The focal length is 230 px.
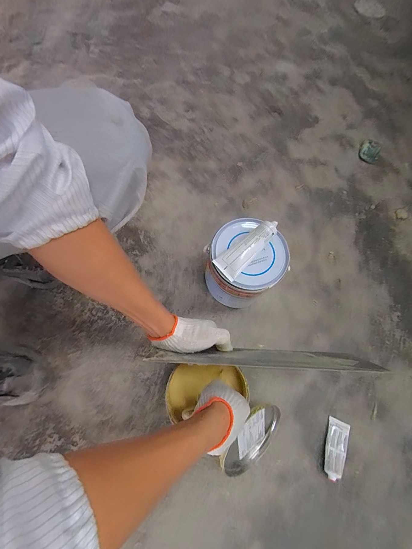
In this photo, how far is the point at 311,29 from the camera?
38.53 inches

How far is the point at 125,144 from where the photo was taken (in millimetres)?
275

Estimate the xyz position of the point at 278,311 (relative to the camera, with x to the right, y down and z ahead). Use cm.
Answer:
(17.9, 9.3, 57.7)

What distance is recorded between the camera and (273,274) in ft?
1.457

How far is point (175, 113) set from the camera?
2.600 ft

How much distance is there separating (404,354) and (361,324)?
0.116 metres

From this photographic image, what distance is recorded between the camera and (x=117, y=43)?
2.938 feet

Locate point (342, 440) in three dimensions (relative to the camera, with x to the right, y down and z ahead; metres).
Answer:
(0.284, 0.346, 0.481)

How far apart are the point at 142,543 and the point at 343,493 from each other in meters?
0.394

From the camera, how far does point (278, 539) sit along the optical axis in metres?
0.429

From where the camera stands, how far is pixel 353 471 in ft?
1.543

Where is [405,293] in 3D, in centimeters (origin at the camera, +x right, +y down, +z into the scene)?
(51.9, 4.9, 60.2)

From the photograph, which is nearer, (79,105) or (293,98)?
(79,105)

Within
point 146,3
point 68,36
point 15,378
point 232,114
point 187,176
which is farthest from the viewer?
point 146,3

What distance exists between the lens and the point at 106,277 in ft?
0.957

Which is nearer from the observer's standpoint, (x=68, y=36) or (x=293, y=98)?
(x=293, y=98)

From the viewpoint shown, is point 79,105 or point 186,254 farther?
point 186,254

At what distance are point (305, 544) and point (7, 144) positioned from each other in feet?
2.414

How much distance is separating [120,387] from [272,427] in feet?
1.090

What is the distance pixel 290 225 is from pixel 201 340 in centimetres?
45.4

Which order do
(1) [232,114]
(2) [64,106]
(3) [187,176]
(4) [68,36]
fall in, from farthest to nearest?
1. (4) [68,36]
2. (1) [232,114]
3. (3) [187,176]
4. (2) [64,106]

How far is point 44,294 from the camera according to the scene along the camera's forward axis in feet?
1.891

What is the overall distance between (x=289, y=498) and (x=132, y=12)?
1697mm
